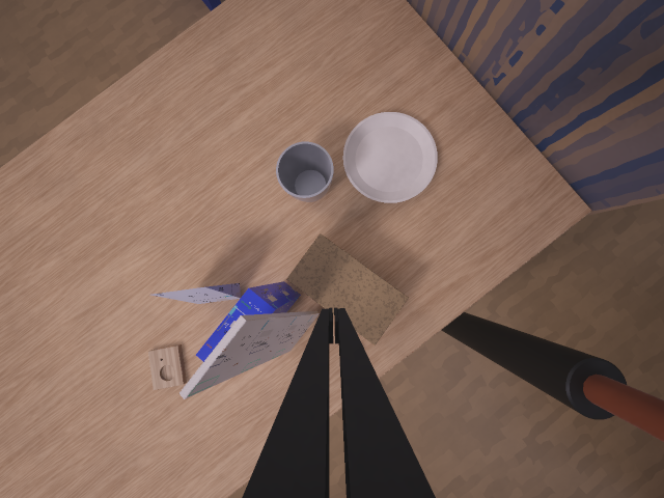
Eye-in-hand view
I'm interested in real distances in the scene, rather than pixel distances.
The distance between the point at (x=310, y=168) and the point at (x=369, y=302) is 241 millimeters.
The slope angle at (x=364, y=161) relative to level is 0 deg.
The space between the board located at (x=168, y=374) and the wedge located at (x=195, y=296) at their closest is 71 millimeters.
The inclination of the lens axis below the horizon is 85 deg.
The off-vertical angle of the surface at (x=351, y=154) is 65 deg.
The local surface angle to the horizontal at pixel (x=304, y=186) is 0 deg.
